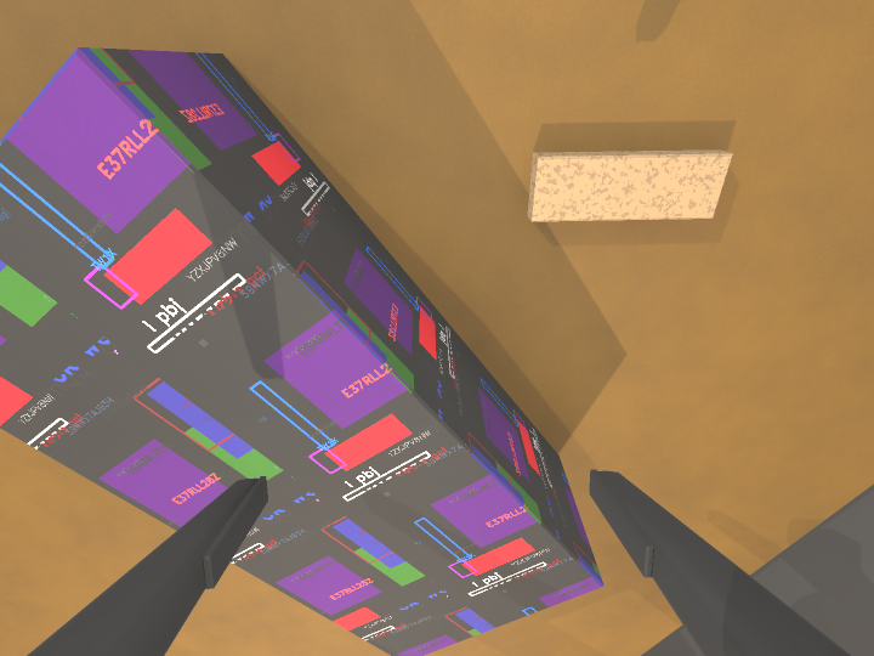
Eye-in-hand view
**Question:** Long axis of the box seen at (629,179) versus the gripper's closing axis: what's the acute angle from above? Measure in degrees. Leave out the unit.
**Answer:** 1

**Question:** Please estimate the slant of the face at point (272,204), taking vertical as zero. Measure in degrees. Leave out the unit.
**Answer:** 0

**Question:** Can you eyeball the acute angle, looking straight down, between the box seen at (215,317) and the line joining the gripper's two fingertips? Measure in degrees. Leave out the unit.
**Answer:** 54

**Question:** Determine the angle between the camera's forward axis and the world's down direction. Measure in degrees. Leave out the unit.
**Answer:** 31

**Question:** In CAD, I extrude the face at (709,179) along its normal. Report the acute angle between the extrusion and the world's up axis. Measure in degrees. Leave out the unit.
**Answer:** 0

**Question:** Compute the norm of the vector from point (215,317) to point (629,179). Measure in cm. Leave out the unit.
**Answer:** 13.4

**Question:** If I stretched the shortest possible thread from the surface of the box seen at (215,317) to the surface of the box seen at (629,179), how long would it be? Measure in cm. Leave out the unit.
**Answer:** 5.0

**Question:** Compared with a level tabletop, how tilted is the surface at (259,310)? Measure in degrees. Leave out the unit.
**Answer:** 0

